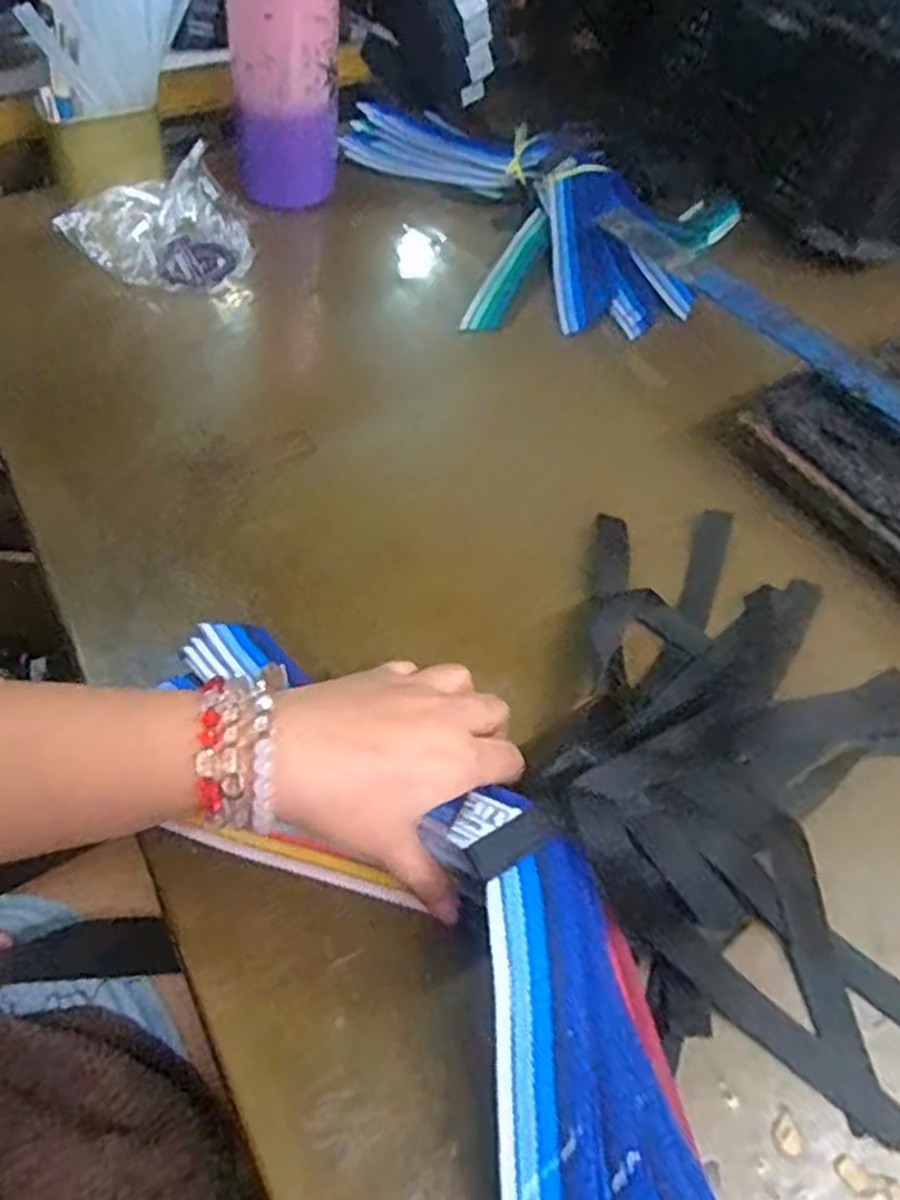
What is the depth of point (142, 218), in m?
0.65
